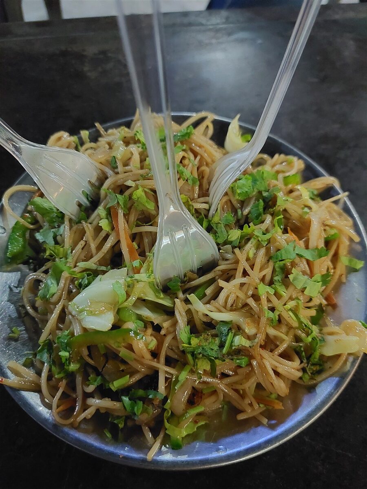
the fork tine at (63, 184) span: 3.6 centimeters.
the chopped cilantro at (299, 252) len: 3.2 centimeters.
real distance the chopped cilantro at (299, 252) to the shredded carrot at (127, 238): 9.6 centimeters.
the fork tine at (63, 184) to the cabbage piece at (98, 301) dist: 7.2 centimeters.
